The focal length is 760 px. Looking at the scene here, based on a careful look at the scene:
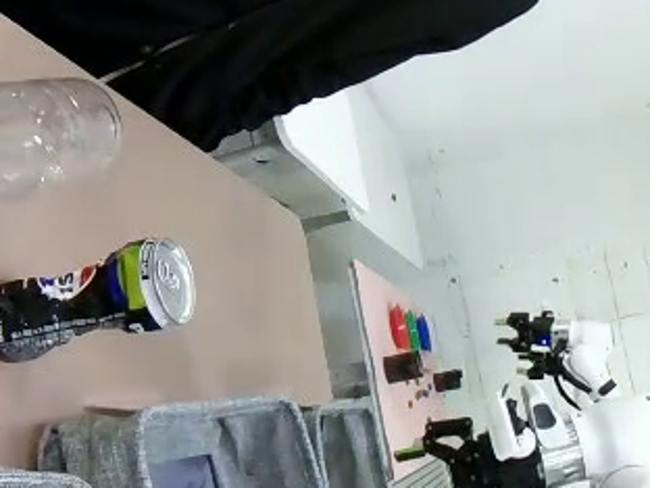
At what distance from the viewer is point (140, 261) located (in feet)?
1.407

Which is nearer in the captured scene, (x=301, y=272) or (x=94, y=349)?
(x=94, y=349)

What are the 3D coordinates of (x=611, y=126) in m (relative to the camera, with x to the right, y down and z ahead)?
(1.368, -0.595, 3.457)

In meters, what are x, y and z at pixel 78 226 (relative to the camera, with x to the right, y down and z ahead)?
(-0.199, -0.017, 0.591)

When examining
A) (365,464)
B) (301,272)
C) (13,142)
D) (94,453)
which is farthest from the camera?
(301,272)

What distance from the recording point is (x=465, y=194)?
11.657 ft

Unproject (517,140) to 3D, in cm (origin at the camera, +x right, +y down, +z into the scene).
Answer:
(91.8, -50.9, 355.1)

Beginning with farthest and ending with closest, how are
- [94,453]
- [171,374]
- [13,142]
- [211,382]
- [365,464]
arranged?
[365,464]
[211,382]
[171,374]
[13,142]
[94,453]

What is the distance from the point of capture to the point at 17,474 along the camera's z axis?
0.337 metres

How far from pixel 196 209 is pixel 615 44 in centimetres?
260.9

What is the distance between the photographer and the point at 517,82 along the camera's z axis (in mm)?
3148

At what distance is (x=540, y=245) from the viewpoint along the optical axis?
343.6 centimetres

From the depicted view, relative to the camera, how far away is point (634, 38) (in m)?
2.881

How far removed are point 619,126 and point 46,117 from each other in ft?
11.005

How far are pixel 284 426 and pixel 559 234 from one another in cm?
297.0

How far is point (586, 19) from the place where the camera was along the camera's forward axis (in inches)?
108.74

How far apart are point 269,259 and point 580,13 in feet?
7.168

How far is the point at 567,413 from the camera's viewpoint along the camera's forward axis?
0.832m

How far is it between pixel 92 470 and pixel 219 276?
41.7cm

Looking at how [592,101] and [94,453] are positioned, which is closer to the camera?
[94,453]

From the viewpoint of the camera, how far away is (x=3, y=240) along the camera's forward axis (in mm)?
491

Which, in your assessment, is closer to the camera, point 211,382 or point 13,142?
point 13,142

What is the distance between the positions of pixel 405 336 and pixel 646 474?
1588 millimetres
